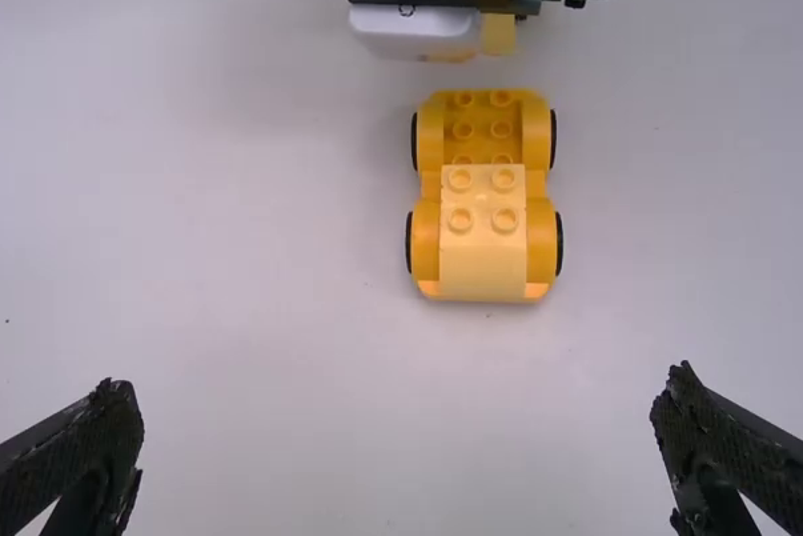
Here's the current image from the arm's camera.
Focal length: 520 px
Based on this wrist cam shot, is the pale yellow block at (484,258) left of where the TCP is now? Write 1 for yes and 0 for no.
0
What's the remaining forward stroke to the studs at (500,132)?
15 cm
Camera-to-pale yellow block at (484,258) range?
19 cm
